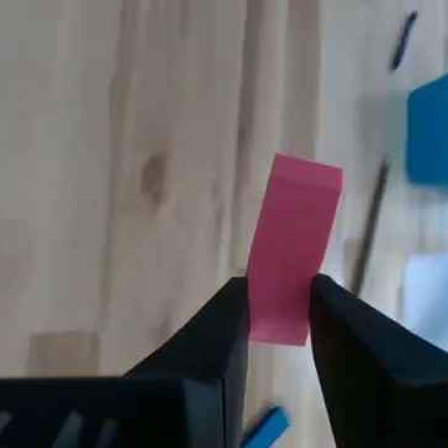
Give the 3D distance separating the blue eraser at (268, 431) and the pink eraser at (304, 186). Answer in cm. 27.7cm
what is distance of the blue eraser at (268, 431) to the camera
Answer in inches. 12.5in
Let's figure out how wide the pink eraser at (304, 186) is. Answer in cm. 1.8cm
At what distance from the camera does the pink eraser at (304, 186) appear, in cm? 10.0cm
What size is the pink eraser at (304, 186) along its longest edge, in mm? 49mm
